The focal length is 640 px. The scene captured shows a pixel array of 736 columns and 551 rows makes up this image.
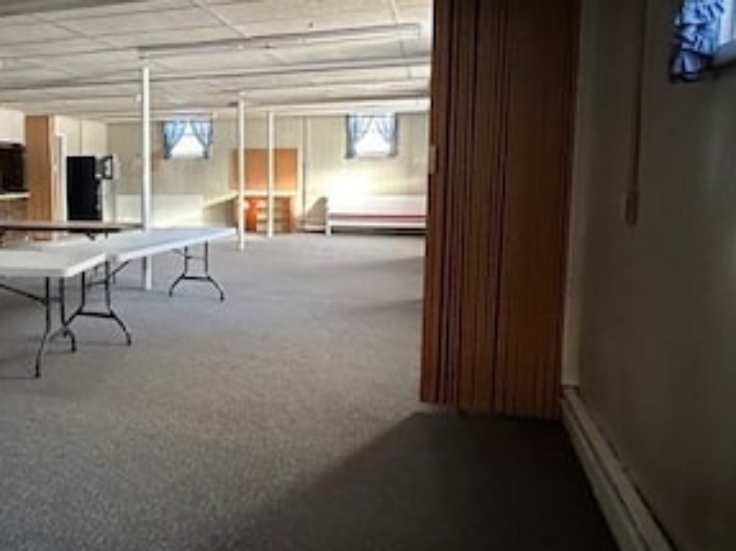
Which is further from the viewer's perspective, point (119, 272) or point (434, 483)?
point (119, 272)

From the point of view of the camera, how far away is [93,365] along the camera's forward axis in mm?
4067

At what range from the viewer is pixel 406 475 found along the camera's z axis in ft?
9.64

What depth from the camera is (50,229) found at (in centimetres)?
664

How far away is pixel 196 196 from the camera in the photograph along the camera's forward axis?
13.5m

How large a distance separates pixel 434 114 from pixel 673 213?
1489 millimetres

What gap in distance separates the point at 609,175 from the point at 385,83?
6137 millimetres

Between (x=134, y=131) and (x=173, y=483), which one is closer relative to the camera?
(x=173, y=483)

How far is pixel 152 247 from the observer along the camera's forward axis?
16.7 feet

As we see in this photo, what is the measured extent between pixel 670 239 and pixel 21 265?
3419 mm

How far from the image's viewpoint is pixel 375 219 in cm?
1276

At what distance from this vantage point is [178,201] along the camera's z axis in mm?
13472

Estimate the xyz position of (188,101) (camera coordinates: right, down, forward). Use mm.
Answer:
(-2933, -2850, 9925)

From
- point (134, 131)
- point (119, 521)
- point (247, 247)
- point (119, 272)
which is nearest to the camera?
point (119, 521)

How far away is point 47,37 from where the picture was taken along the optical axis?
4955 mm

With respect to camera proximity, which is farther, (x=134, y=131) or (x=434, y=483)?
(x=134, y=131)

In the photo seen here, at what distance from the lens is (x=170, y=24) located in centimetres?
479

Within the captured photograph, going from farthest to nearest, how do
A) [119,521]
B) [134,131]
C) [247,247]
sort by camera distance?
[134,131], [247,247], [119,521]

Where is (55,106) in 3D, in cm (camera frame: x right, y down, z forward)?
(-540, -294, 1001)

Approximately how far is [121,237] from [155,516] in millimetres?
3804

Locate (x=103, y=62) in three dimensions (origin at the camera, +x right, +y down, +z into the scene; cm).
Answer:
(-283, -230, 629)

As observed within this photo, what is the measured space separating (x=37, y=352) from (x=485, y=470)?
9.93 ft

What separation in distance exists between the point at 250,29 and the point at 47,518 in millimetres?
4143
